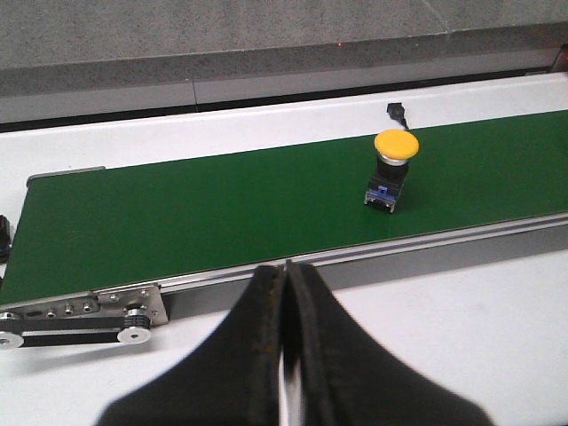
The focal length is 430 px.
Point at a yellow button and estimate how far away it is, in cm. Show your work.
Position in the image: (397, 144)
Opposite edges: (374, 144), (418, 144)
Size in the image = 418 - 374 = 44 px
Actual size ~ 3.7 cm
Depth = focal length * actual size / size in the image = 430 * 3.7 / 44 = 36.2 cm
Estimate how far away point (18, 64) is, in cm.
54.9
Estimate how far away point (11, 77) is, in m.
0.56
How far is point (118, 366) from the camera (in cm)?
39.0
